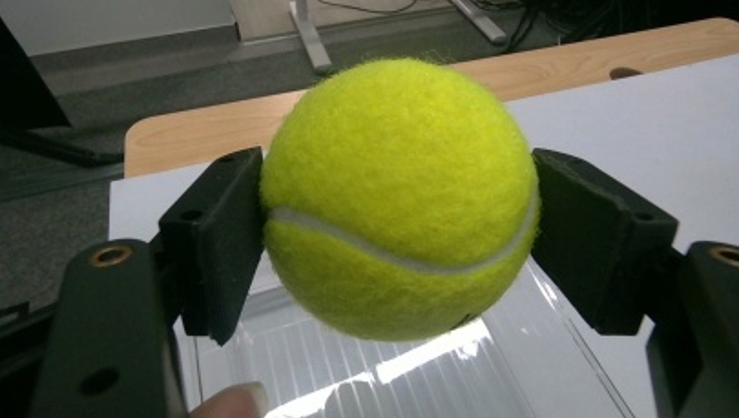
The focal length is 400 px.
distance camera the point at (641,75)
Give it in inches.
17.0 inches.
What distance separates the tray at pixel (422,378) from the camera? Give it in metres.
Maybe 0.223 metres.
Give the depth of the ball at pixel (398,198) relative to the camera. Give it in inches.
It's roughly 3.0 inches from the lens.
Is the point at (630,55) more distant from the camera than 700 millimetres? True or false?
false
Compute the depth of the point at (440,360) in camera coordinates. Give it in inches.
Its depth is about 9.1 inches.
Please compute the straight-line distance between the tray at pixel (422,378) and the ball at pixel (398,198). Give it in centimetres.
I'd say 17.8 centimetres.
